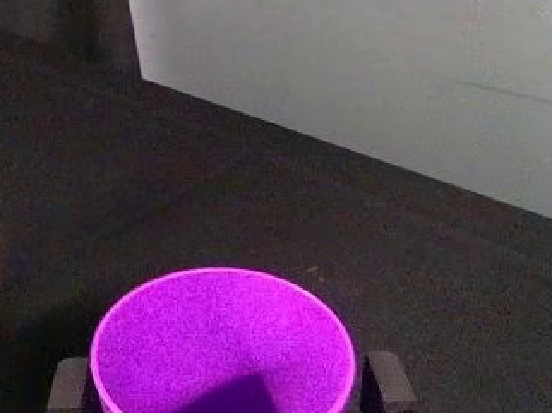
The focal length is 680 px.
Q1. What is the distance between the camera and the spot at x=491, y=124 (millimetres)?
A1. Looks like 703 millimeters.

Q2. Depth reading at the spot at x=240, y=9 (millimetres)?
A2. Close to 826 millimeters.

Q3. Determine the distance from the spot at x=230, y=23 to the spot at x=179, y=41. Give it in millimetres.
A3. 103 millimeters or so.

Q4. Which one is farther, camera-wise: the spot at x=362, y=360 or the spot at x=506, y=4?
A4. It's the spot at x=506, y=4.

